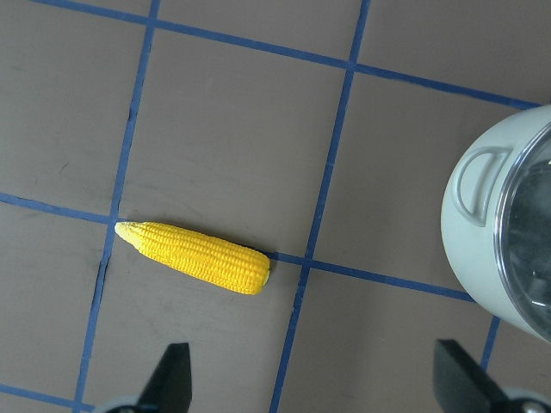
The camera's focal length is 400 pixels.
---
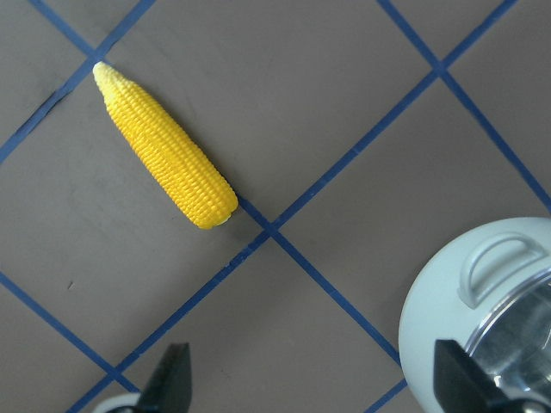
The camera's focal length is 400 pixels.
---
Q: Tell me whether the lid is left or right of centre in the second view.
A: right
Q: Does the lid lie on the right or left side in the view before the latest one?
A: right
